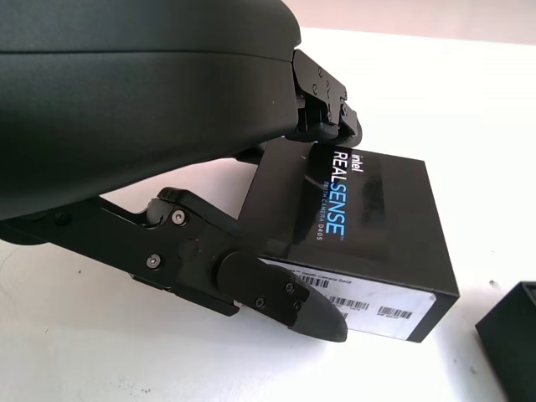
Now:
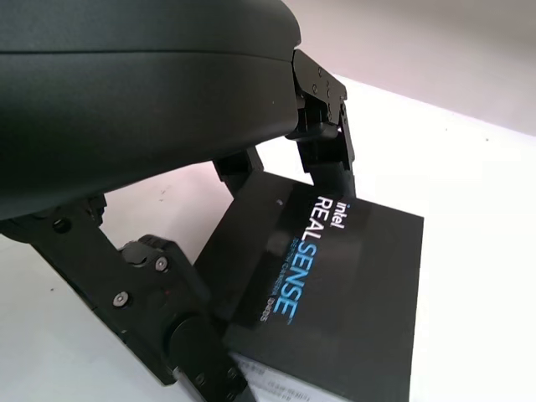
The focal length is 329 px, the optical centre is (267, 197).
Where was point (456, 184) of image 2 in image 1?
[452, 79]
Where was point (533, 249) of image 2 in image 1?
out of view
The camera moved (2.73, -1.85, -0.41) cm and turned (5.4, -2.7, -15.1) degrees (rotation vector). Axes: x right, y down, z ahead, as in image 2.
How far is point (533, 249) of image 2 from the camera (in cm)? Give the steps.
Match in image 1: out of view, so can't triangulate
Depth by eye ≈ 24.4 cm
